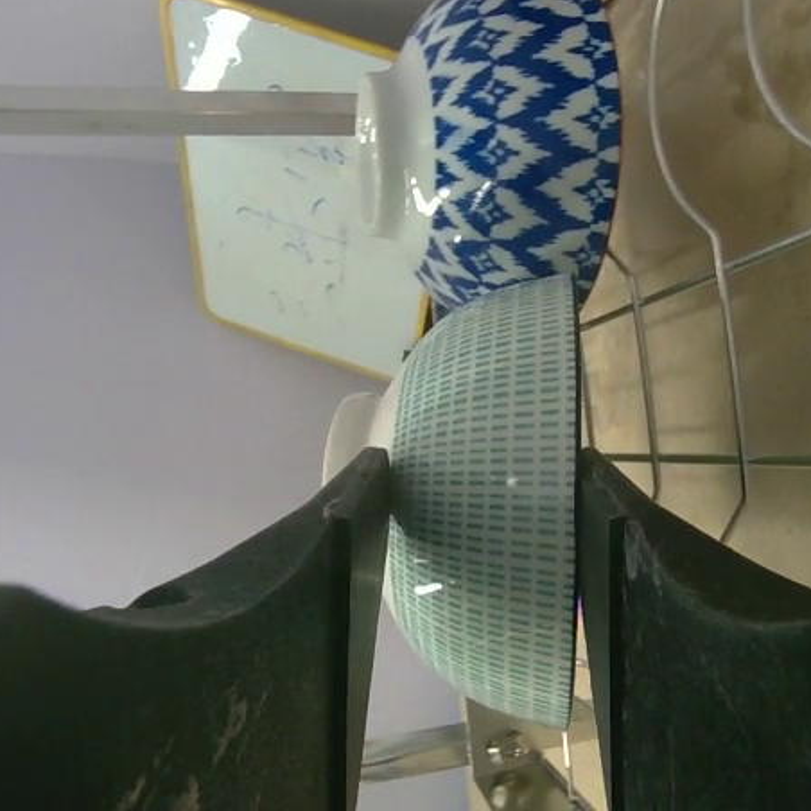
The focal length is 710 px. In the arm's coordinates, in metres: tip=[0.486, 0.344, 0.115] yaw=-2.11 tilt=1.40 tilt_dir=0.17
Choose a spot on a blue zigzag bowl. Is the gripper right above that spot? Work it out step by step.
Blue zigzag bowl: pixel (488, 128)
Spot straight below the gripper: (482, 464)
Gap right in the image ≈ -0.033 m
Gap up in the image ≈ 0.082 m
Image right, in the arm's axes = (cos(yaw), sin(yaw)) = (cos(-2.11), sin(-2.11)) = (-0.513, -0.858)
Image up, in the arm's axes = (-sin(yaw), cos(yaw)) = (0.858, -0.513)
Move = gap right × image right + gap up × image up = -0.033 × (-0.513, -0.858) + 0.082 × (0.858, -0.513) = (0.087, -0.014) m
New position = tip + move = (0.486, 0.344) + (0.087, -0.014) = (0.573, 0.330) m
Length of the move = √(0.087² + (-0.014)²) = 0.088 m
Lined up (within 0.02 m)? 0.088 ≥ 0.02, so no
